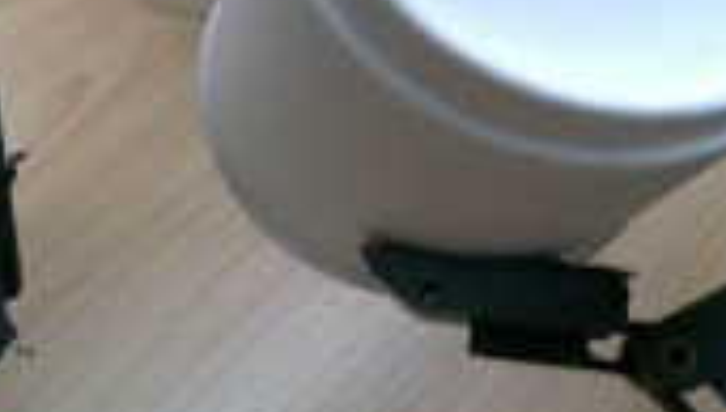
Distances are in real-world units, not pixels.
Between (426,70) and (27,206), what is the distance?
259 millimetres

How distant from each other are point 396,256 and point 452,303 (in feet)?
0.035

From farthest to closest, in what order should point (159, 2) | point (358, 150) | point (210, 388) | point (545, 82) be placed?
point (159, 2) → point (210, 388) → point (358, 150) → point (545, 82)

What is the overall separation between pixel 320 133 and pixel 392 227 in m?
0.020

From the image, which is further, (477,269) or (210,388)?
(210,388)

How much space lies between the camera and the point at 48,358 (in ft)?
0.913

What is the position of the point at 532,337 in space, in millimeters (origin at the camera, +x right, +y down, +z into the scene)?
(24, 18, 133)

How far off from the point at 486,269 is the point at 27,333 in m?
0.200

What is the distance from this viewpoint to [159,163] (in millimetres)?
323

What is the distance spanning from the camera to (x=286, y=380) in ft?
0.928

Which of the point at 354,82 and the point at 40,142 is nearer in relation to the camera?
the point at 354,82

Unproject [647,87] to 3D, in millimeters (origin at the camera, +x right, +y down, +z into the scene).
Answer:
(24, -10, 76)

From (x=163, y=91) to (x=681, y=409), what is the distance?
0.258 m

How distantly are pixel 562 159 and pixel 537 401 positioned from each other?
0.222m

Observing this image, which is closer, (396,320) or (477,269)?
(477,269)

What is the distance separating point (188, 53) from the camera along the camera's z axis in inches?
14.07

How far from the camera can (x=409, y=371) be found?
0.949ft

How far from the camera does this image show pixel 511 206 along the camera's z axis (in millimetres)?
95

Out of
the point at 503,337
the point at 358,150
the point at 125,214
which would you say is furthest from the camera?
the point at 125,214

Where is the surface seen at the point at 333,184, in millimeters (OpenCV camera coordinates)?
(-4, -3, 126)

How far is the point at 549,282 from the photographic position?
122mm

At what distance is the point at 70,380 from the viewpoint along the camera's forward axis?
275 millimetres

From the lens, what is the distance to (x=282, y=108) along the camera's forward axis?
11.7 centimetres
